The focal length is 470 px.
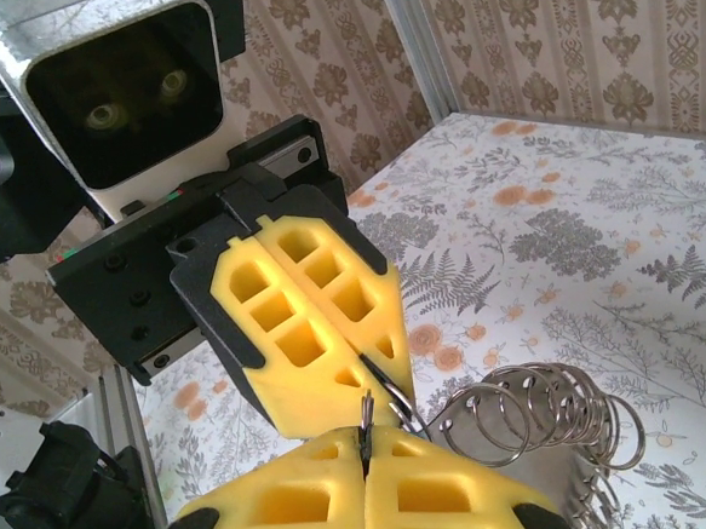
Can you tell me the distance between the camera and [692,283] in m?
0.406

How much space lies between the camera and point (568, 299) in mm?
454

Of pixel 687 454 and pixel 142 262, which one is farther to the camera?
pixel 687 454

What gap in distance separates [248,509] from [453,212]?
0.609 metres

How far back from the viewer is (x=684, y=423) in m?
0.331

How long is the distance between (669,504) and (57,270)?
0.370m

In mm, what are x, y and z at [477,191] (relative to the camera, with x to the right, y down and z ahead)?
(172, -100, 651)

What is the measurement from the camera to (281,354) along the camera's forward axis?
0.119m

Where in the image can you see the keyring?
[549,410]

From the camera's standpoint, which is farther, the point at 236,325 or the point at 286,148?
the point at 286,148

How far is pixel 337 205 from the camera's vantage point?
19.0cm

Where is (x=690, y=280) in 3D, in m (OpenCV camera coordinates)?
(0.298, 0.014, 0.409)

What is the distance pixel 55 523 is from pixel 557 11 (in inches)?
31.53

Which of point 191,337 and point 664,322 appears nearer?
point 191,337

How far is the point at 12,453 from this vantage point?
39.8 centimetres

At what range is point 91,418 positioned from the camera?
0.684 meters

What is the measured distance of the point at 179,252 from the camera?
0.139 metres

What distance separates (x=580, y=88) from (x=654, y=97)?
0.347 ft
